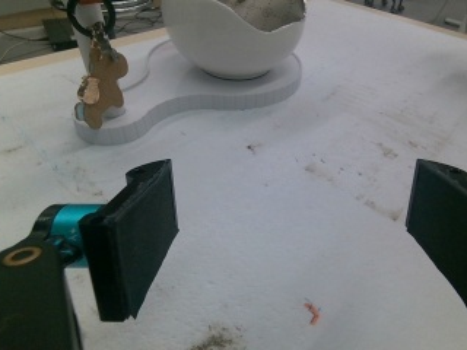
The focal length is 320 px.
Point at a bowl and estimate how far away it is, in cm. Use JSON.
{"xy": [235, 35], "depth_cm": 26.3}
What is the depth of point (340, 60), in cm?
41.8
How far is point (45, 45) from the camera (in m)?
1.824
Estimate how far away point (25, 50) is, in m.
1.757
